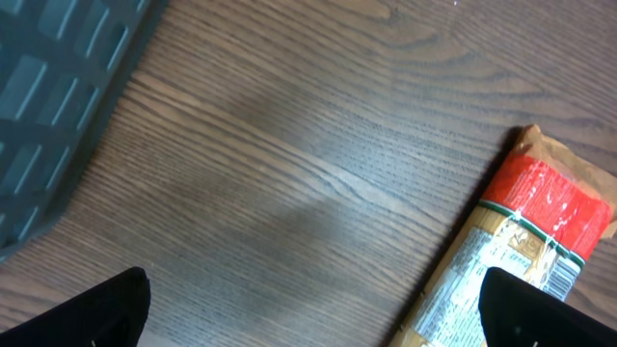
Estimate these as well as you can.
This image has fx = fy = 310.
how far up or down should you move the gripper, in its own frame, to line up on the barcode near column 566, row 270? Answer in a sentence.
Go 0.077 meters down.
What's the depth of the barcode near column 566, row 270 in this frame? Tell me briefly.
0.208 meters, roughly.
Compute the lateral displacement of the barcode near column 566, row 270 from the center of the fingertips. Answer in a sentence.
It's 0.173 meters right.
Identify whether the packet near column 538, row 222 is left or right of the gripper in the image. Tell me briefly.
Right, that's it.
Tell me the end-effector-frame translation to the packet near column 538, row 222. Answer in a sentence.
You'd move 0.151 meters right, 0.046 meters down and 0.099 meters forward.
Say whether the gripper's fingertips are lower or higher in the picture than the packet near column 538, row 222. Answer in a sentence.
In the picture, the gripper's fingertips appear lower than the packet near column 538, row 222.
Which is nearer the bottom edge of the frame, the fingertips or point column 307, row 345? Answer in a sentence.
Point column 307, row 345 is closer to the bottom edge than the fingertips.
